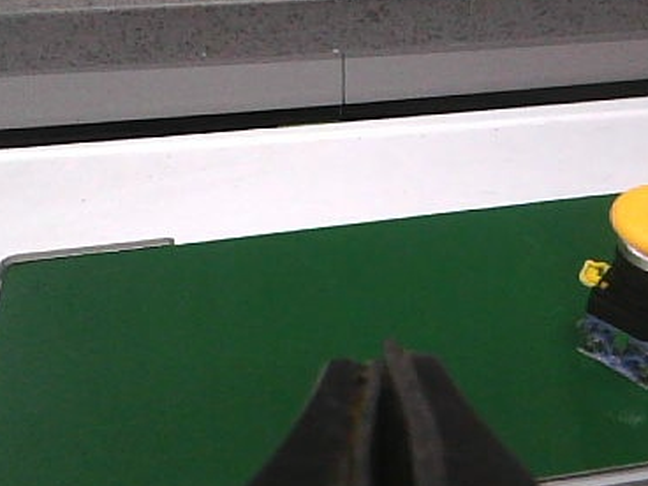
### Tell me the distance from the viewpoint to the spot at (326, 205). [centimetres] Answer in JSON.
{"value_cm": 53.4}

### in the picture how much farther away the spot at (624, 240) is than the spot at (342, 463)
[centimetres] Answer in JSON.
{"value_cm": 22.3}

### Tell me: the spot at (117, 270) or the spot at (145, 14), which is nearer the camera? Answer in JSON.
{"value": "spot at (117, 270)"}

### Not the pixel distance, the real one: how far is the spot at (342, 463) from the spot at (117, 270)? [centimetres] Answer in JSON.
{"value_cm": 32.6}

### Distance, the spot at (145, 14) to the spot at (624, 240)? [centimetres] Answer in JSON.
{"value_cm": 33.7}

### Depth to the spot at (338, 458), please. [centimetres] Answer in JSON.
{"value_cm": 8.8}

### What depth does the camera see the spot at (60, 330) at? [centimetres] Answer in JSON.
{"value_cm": 37.5}

